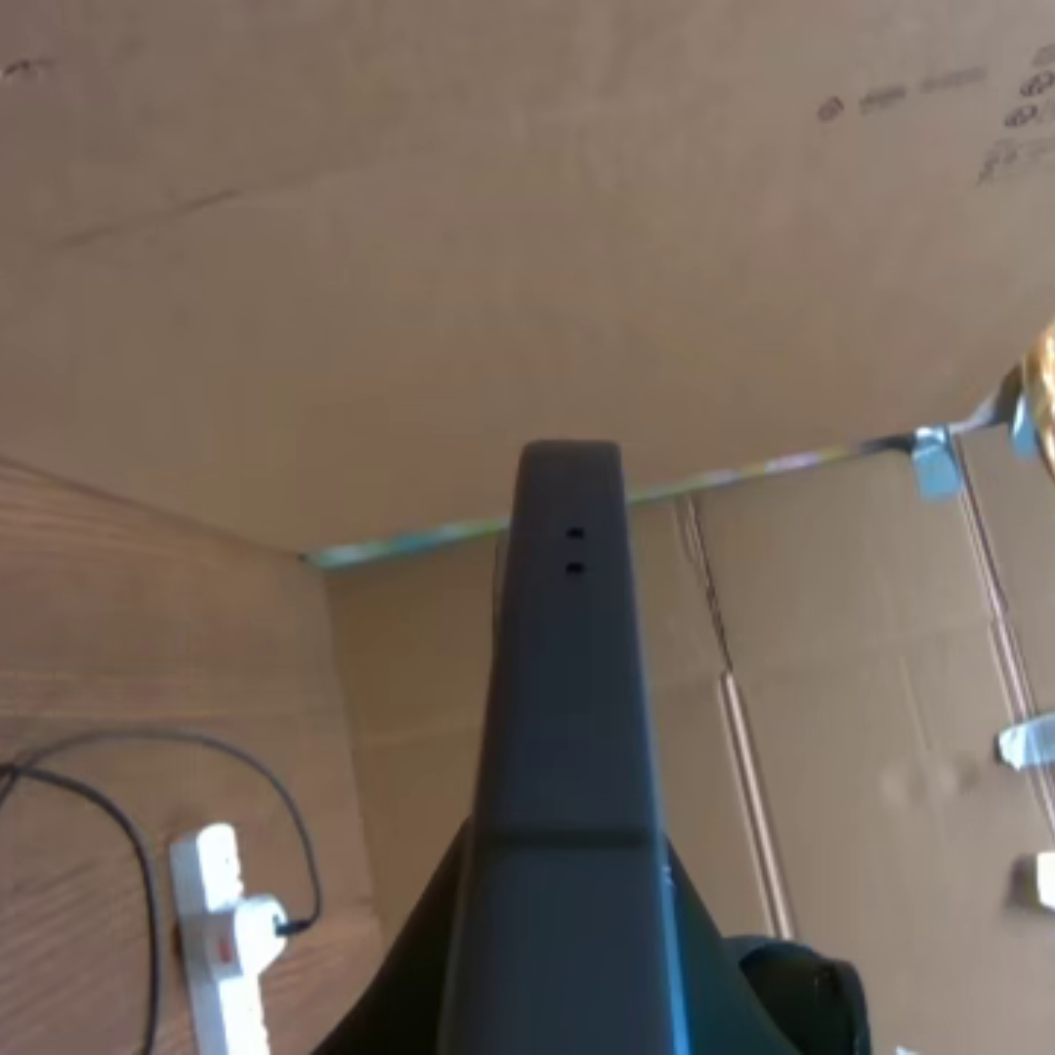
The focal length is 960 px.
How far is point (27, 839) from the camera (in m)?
0.551
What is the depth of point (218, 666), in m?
0.829
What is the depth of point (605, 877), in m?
0.074
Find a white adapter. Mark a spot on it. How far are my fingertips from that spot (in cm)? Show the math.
Where the fingertips would meet: at (570, 866), depth ~ 9.5 cm
White adapter: at (230, 921), depth ~ 67.1 cm
Forward = object depth - fingertip depth = 67.1 - 9.5 = 57.6 cm
Right of the fingertips ~ -24.7 cm
Down from the fingertips ~ 24.4 cm
Straight-line distance = sqrt(forward**2 + right**2 + down**2) = sqrt(57.6**2 + (-24.7)**2 + 24.4**2) = 67.3 cm
